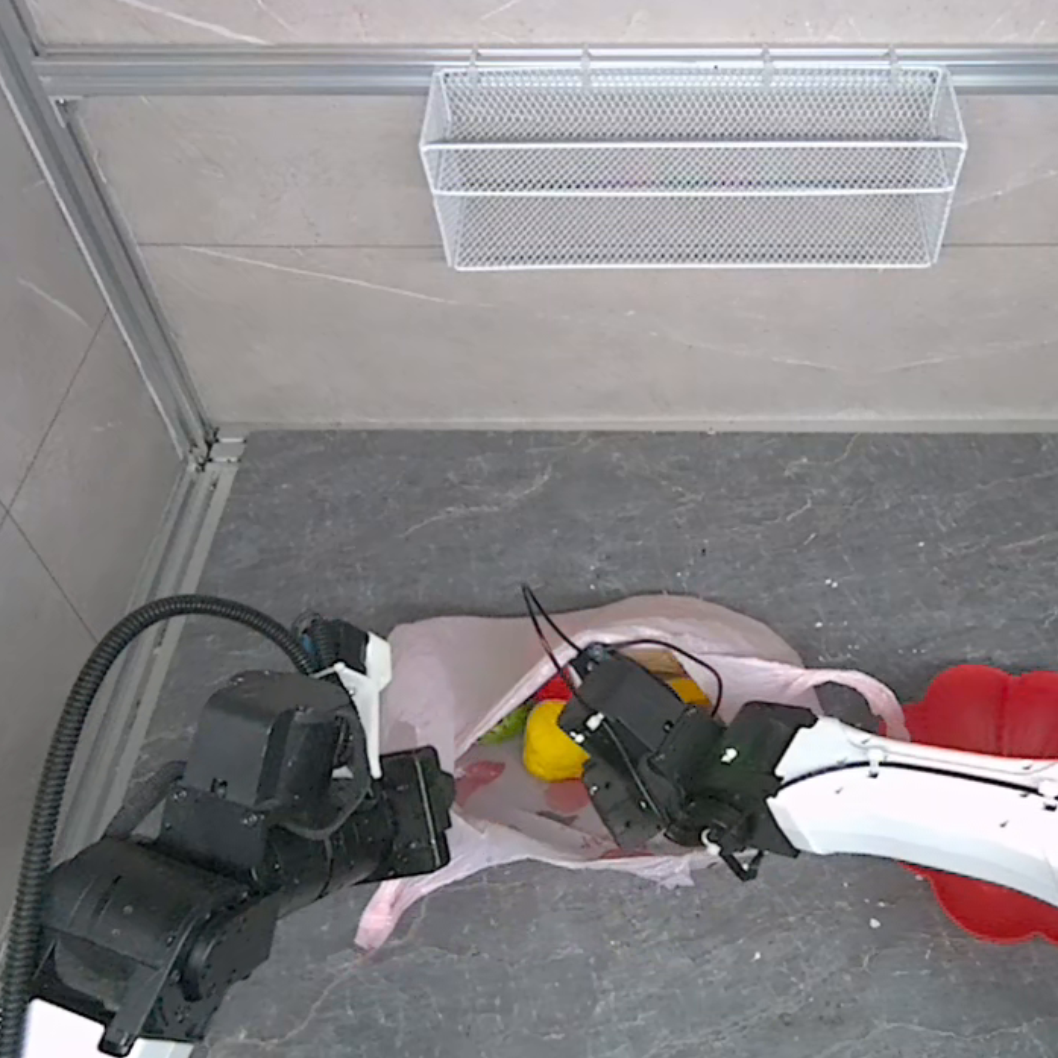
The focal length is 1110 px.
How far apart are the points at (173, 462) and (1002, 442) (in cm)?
93.5
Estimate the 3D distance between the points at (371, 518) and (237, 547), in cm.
13.7
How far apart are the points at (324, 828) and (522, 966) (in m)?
0.364
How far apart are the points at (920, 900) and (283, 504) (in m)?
0.746
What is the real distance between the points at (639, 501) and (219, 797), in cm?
70.7
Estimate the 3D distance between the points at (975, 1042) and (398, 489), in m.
0.761
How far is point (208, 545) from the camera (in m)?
1.139
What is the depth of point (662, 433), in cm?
123.7
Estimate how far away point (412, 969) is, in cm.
86.3
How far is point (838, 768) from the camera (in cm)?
59.6
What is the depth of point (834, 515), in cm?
115.9
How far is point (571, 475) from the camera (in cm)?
119.8
